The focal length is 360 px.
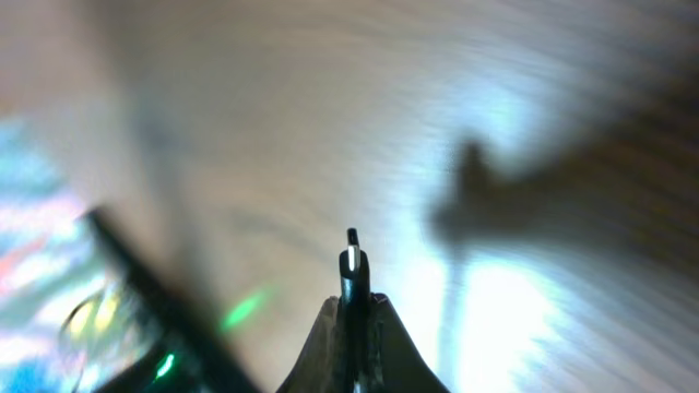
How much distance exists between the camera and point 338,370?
65mm

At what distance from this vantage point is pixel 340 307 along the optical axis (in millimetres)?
86

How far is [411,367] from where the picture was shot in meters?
0.062

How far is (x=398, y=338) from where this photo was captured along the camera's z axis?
0.233 ft
